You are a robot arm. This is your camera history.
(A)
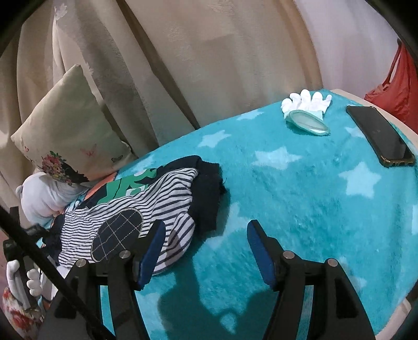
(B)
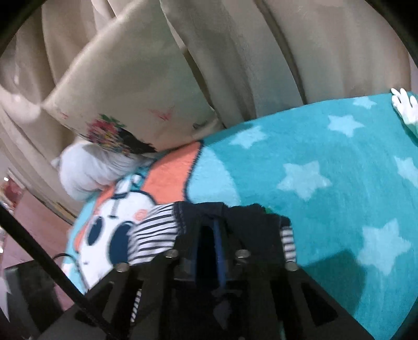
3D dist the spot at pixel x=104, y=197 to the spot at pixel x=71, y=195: 201 mm.
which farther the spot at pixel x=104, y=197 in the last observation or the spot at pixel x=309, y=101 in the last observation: The spot at pixel x=104, y=197 in the last observation.
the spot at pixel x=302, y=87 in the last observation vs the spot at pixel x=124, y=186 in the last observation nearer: The spot at pixel x=302, y=87 in the last observation.
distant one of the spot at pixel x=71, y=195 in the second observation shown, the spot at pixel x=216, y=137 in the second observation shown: The spot at pixel x=71, y=195 in the second observation shown.
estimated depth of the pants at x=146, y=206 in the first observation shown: 186 mm.
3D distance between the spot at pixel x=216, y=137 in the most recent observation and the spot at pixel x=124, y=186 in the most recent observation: 252 mm.
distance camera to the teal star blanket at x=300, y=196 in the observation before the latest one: 146 mm.
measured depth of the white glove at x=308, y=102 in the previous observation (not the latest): 243 mm.
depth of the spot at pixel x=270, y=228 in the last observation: 116 mm.
